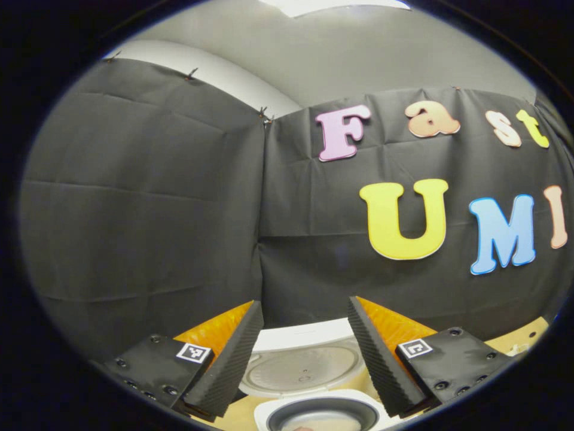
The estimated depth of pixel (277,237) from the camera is 37.3 in.
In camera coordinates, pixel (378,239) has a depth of 25.9 in.
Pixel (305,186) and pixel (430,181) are 22.6 in apart.
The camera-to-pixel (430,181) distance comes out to 22.2 in.
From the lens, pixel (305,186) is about 36.1 in away.
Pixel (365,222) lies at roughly 27.8 in from the camera.
